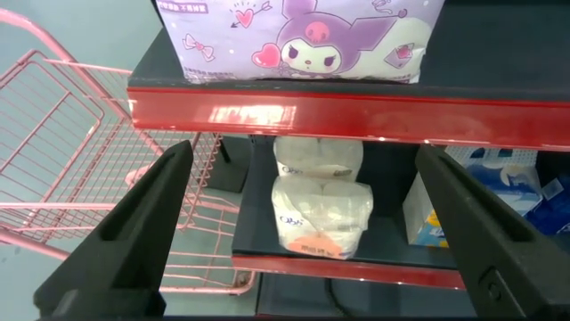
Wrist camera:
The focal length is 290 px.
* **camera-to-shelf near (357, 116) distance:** 244 millimetres
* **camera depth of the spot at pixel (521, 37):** 267 millimetres
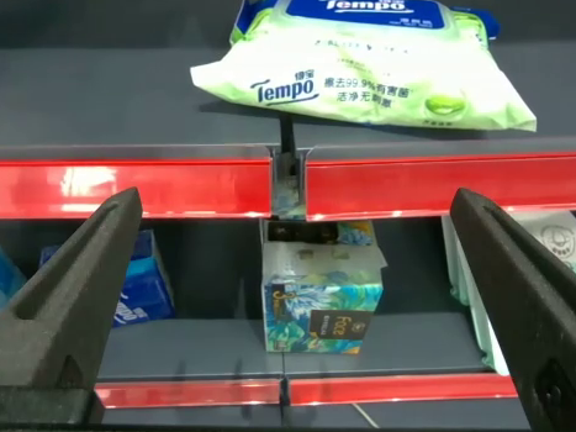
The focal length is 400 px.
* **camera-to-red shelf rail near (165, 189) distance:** 260 millimetres
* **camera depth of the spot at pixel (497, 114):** 240 millimetres
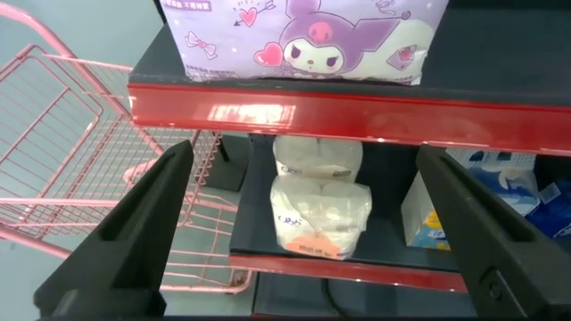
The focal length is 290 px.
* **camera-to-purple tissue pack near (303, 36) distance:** 197 millimetres
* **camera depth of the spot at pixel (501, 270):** 77 millimetres
